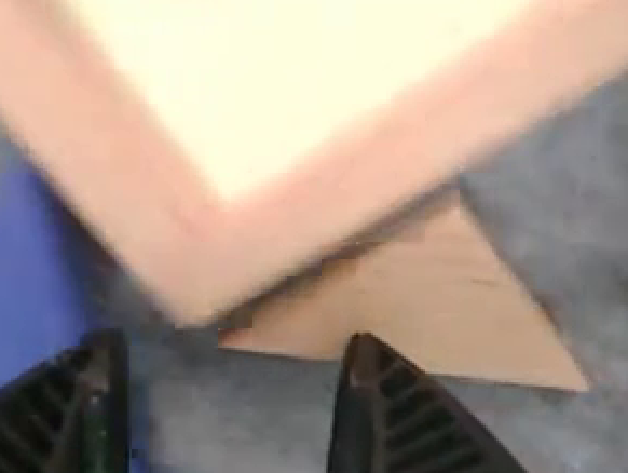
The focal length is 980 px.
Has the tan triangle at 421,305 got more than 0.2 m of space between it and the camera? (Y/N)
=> N
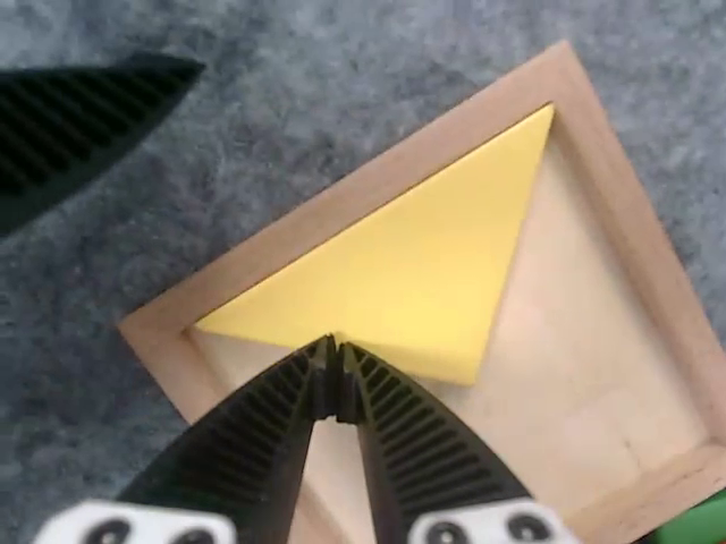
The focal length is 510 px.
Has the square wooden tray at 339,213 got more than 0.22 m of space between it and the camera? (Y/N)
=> N
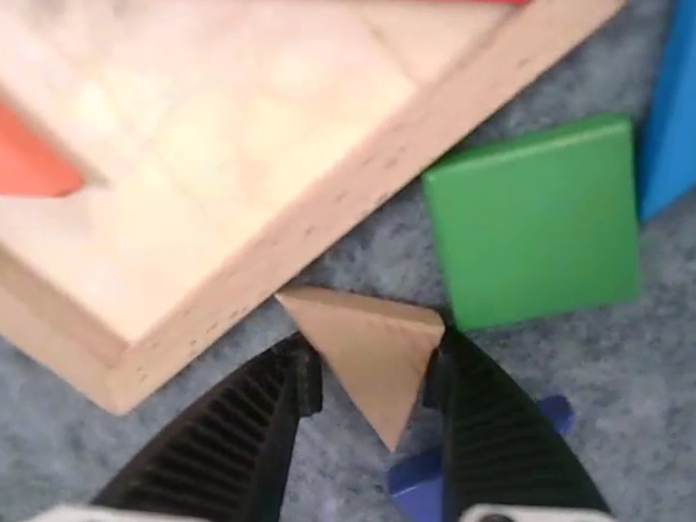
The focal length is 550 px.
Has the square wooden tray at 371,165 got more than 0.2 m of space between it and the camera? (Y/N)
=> N
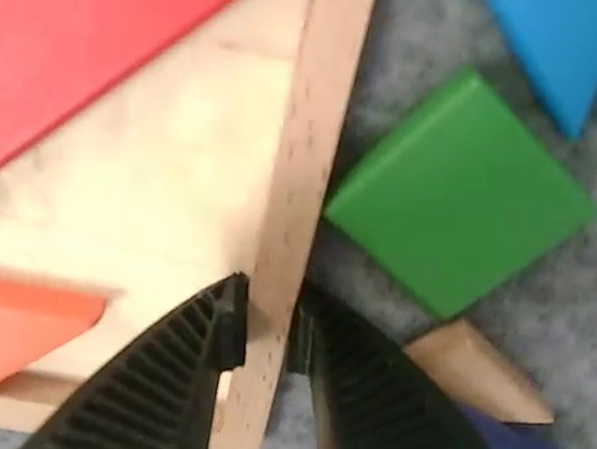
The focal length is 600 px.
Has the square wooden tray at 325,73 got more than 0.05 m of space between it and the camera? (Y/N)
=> Y
